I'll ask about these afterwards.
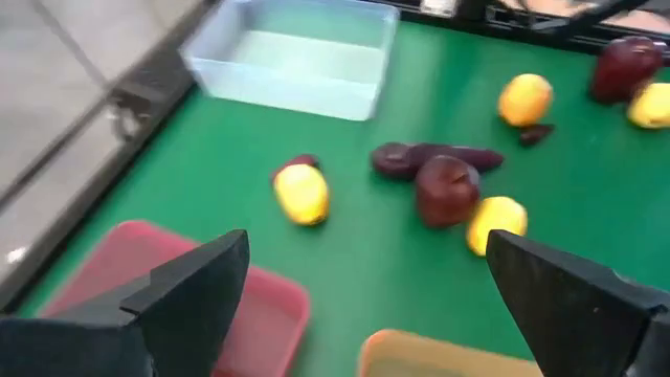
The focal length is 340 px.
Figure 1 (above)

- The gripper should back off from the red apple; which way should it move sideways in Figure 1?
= left
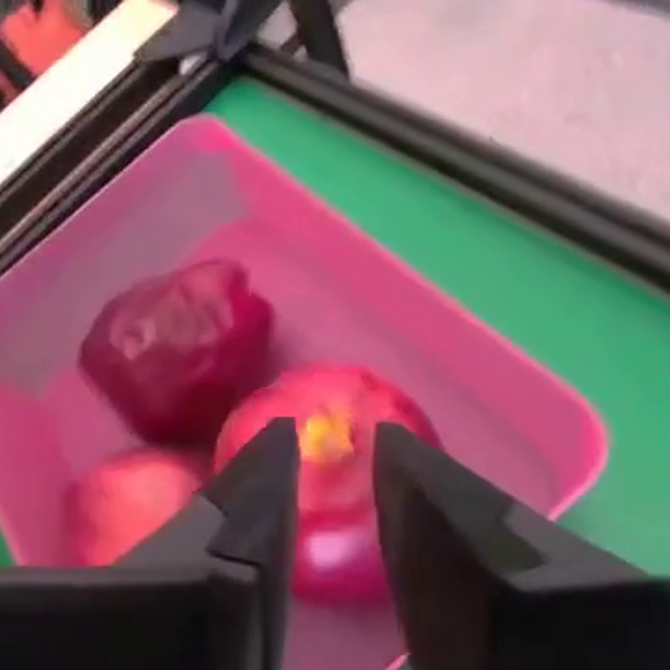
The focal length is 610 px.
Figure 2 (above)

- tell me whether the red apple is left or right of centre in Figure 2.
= left
